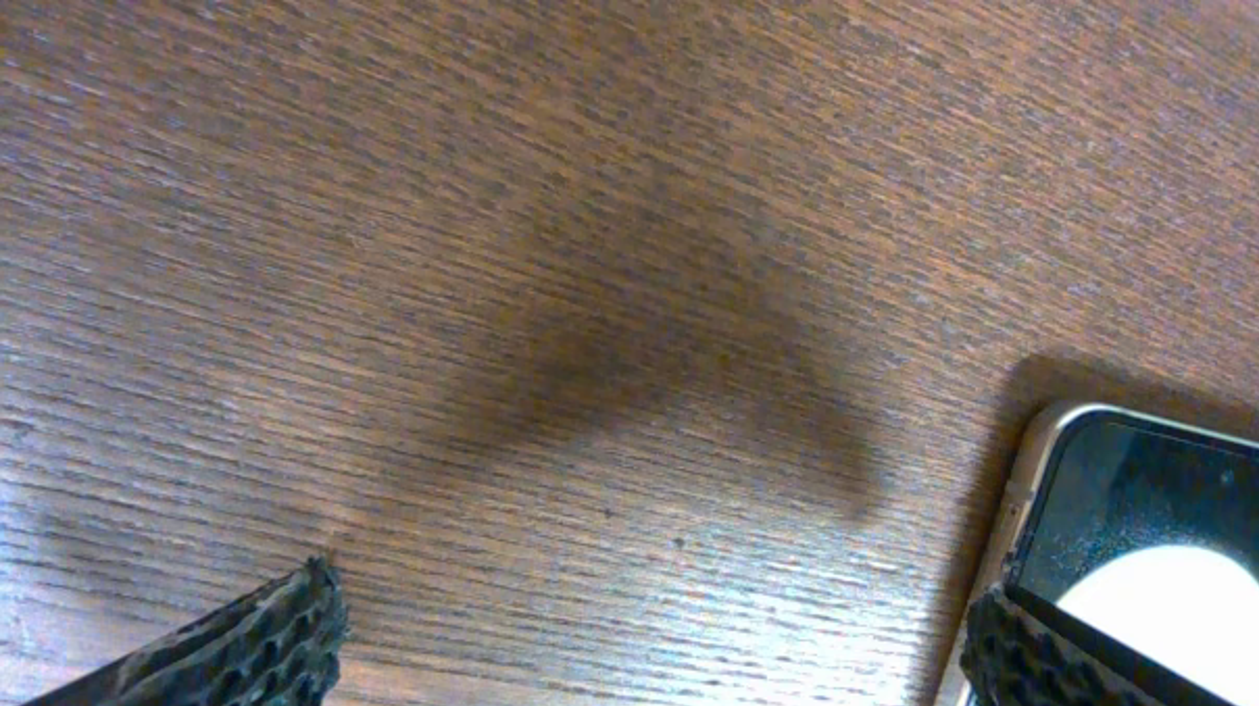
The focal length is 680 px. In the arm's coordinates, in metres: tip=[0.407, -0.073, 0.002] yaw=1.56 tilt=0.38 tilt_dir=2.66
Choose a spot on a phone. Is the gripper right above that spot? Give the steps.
Phone: at (1164, 532)
Going straight down, the gripper lands at: (647, 579)
Offset right in the picture: about 0.093 m
Offset up in the picture: about 0.004 m
Picture right, in the arm's axes = (cos(yaw), sin(yaw)) = (cos(1.56), sin(1.56)) = (0.011, 1.000)
Picture up, in the arm's axes = (-sin(yaw), cos(yaw)) = (-1.000, 0.011)
Move = offset right * picture right + offset up * picture up = 0.093 * (0.011, 1.000) + 0.004 * (-1.000, 0.011) = (-0.003, 0.093) m
New position = tip + move = (0.407, -0.073) + (-0.003, 0.093) = (0.404, 0.020) m
Length of the move = sqrt((-0.003)^2 + 0.093^2) = 0.093 m
Lined up (within 0.02 m)? 0.093 >= 0.02, so no
